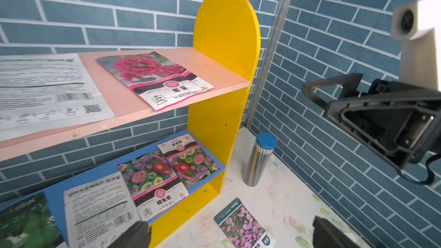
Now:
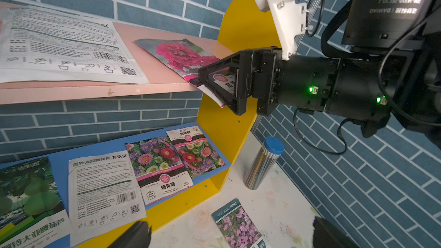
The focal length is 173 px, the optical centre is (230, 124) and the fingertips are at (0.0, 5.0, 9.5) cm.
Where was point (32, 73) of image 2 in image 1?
out of view
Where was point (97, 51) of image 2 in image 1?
[59, 93]
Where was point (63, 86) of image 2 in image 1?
[22, 141]
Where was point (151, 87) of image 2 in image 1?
[118, 120]
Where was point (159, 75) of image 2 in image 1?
[126, 104]
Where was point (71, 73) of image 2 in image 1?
[31, 126]
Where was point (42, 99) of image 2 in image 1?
[3, 158]
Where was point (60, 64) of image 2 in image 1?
[19, 119]
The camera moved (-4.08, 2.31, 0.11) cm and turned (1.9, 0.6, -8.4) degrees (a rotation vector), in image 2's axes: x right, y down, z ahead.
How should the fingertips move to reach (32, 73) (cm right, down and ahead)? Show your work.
Same point in image 1: out of view, so can't triangulate
Estimated depth ≈ 14.0 cm
Right of the camera = (x - centre x) × depth / focal length = (32 - 230) × 14.0 / 173 = -16.0 cm
Down from the camera = (y - centre y) × depth / focal length = (73 - 124) × 14.0 / 173 = -4.1 cm
Offset = (right, down, depth) - fingertips = (-16.0, -4.1, 14.0) - (0.0, 5.0, 9.5) = (-16.0, -9.1, 4.5) cm
Between the fingers? no
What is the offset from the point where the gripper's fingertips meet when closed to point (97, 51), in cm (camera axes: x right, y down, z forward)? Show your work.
Same point in image 1: (59, 93)
Lens distortion: small
Without the rotation = (59, 93) rotated by (-1.9, -0.6, 8.4) degrees = (63, 74)
Shift in x = 63 - 97 = -34 px
Pixels from centre = 63 - 230 = -167 px
Depth = (focal length × move right - pixels from centre × move ahead) / shift = (173 × (-4.08) - (-167) × 0.11) / (-34) = (-705.84 - (-18.37)) / (-34) = -687.47 / (-34) = 20.2 cm
Right of the camera ≈ -15.5 cm
Down from the camera ≈ -8.0 cm
Offset = (right, down, depth) - fingertips = (-15.5, -8.0, 20.2) - (0.0, 5.0, 9.5) = (-15.5, -13.0, 10.7) cm
Between the fingers? no
